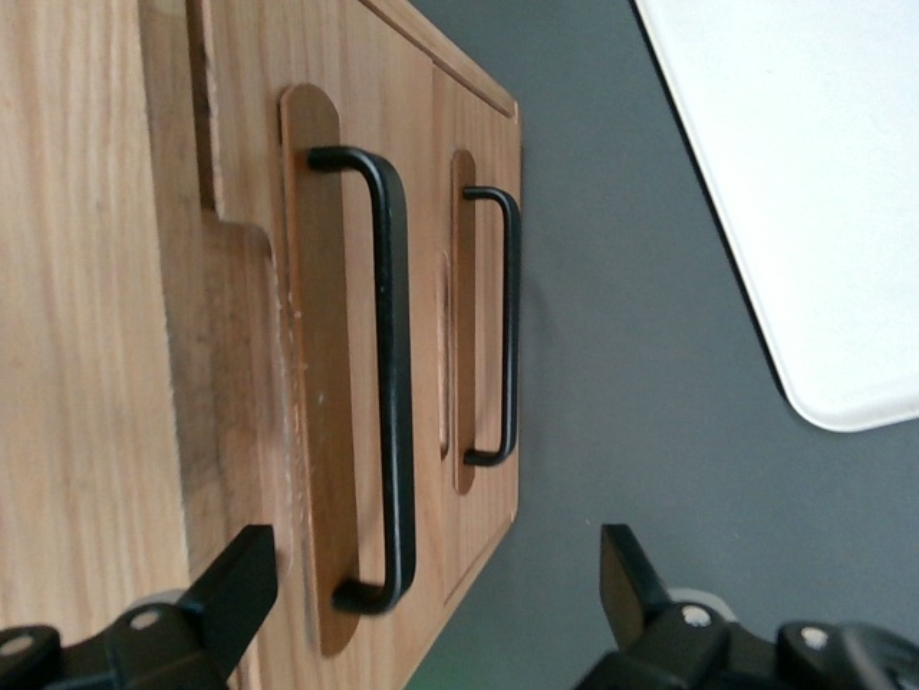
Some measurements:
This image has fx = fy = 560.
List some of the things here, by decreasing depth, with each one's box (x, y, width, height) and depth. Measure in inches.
- white tray: [636, 0, 283, 431]; 14.5 in
- wooden cabinet: [0, 0, 520, 690]; 6.0 in

